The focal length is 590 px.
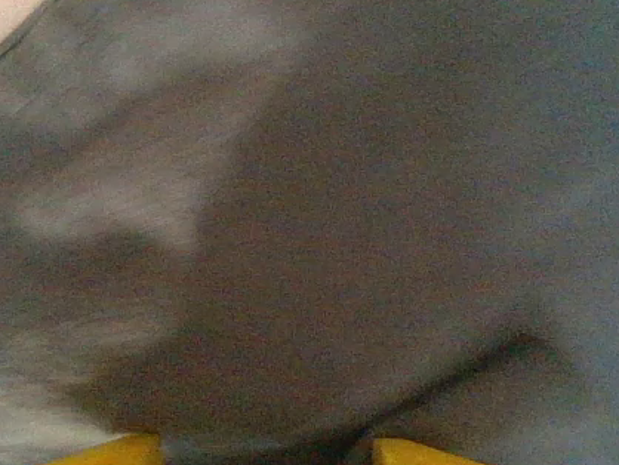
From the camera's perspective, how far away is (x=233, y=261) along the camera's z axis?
9.3cm

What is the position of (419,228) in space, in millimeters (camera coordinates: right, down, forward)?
(18, -1, 98)

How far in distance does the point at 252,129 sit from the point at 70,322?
42 mm

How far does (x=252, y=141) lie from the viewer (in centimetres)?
9.2

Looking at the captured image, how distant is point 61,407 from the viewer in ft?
0.298

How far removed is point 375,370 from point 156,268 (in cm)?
4.0

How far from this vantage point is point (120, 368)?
0.092m

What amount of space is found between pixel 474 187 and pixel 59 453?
0.081 m

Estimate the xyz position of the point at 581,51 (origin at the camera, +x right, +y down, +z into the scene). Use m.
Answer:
(0.044, -0.029, 0.100)

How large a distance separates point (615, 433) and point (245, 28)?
96 mm

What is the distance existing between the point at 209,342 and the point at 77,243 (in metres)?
0.026

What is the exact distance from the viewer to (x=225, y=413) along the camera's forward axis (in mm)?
95

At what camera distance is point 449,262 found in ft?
0.328

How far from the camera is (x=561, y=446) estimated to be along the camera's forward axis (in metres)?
0.107

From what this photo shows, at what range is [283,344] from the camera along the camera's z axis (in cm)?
9.6

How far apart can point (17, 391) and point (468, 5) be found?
95 mm

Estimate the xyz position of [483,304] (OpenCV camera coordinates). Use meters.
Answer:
(0.029, 0.012, 0.102)

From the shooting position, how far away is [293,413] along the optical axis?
9.7 centimetres
